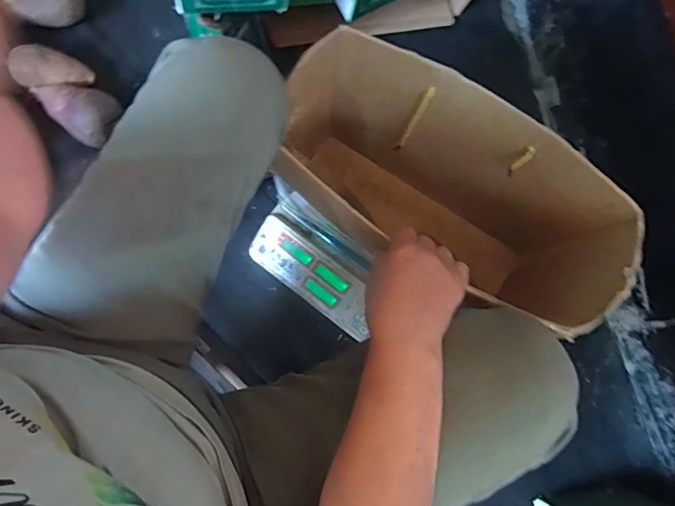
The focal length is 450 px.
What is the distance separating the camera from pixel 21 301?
337 mm

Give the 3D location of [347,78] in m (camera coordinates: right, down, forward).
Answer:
(0.009, -0.203, 0.525)

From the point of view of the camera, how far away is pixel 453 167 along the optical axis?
602 millimetres

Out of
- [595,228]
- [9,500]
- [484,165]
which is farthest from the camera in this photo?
[484,165]

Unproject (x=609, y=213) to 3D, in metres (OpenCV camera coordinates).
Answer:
(0.266, -0.039, 0.471)

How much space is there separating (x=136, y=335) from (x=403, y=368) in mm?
227

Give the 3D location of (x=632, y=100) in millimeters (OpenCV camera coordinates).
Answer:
(399, -209, 650)

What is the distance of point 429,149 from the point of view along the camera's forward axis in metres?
0.60

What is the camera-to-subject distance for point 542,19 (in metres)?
0.79

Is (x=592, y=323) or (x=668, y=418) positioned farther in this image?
(x=668, y=418)

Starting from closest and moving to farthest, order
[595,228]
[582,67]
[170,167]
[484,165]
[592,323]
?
[170,167] → [592,323] → [595,228] → [484,165] → [582,67]

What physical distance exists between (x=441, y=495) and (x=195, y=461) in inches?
7.46

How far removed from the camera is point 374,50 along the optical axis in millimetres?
460

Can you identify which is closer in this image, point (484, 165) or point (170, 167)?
point (170, 167)

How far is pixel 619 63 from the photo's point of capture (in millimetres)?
654

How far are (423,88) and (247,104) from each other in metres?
0.23

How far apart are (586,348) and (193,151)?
2.323 ft

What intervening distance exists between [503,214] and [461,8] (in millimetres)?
475

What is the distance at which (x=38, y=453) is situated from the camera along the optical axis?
22.2 cm

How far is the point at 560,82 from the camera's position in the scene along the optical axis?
776 millimetres

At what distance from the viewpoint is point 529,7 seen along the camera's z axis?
81.8 cm

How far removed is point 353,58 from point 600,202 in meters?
0.29
